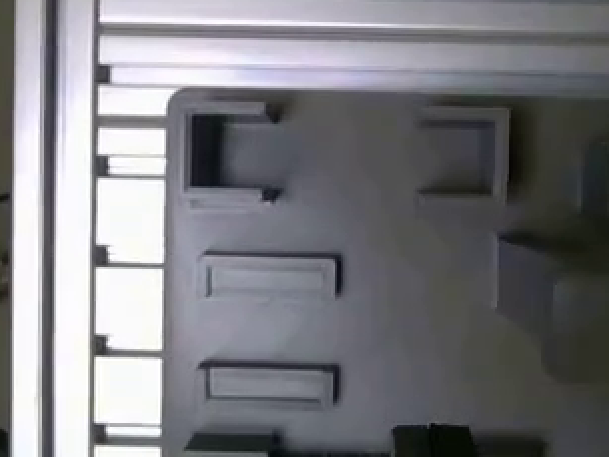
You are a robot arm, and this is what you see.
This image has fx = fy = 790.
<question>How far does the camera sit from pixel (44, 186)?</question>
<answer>It's 13.9 in away.</answer>
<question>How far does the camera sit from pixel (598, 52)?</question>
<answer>It's 13.1 in away.</answer>
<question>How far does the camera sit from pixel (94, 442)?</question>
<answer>It's 14.1 in away.</answer>
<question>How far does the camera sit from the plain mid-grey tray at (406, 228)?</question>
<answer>It's 13.2 in away.</answer>
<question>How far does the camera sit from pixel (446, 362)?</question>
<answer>It's 13.2 in away.</answer>
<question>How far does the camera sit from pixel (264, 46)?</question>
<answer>It's 13.5 in away.</answer>
